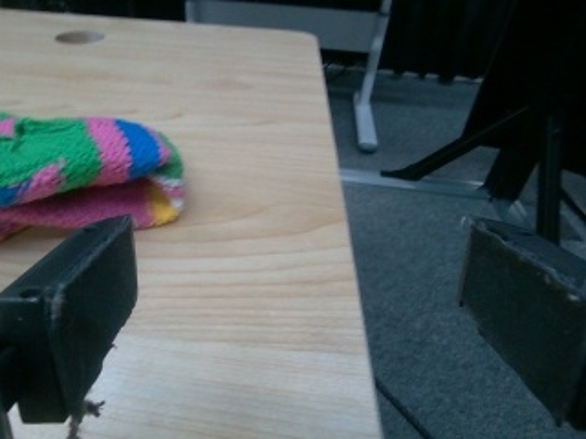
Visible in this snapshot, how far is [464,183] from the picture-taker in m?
1.363

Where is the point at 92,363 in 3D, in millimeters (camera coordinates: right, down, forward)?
(-38, 27, 71)

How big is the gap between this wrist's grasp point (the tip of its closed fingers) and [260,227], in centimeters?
8.4

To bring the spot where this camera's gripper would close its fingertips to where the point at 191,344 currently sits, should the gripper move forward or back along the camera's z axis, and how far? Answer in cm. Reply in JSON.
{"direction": "forward", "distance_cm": 2.9}

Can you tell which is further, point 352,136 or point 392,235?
point 352,136

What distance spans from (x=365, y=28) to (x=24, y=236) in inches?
62.35

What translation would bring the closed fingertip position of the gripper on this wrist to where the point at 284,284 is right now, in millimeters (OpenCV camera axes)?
(-2, 21, 57)

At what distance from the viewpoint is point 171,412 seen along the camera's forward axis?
0.122 m

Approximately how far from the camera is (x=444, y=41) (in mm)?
1811

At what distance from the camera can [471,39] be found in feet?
5.921

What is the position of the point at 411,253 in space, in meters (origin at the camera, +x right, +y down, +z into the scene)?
(0.315, 0.092, 1.104)

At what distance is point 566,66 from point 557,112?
127 mm

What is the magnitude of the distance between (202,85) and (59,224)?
0.665 ft

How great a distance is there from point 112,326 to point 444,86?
2267 mm

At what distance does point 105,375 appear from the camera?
0.128 meters

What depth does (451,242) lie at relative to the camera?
116.0cm

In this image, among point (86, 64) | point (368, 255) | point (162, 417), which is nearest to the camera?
point (162, 417)

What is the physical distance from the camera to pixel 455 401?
79.1cm

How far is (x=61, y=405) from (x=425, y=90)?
217.6cm

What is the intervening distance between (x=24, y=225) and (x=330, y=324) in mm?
143

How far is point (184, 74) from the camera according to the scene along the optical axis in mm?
341

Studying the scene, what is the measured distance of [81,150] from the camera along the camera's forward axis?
0.499ft

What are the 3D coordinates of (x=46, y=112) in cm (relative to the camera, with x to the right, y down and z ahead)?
(-17.2, -7.5, 26.3)

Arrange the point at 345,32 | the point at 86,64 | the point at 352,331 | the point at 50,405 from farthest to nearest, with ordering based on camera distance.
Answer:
the point at 345,32 > the point at 86,64 > the point at 352,331 > the point at 50,405

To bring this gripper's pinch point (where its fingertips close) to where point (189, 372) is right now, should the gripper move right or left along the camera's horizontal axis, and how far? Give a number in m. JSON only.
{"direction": "left", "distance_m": 0.034}

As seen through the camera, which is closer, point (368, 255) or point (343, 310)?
point (343, 310)

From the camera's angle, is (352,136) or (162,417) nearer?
(162,417)
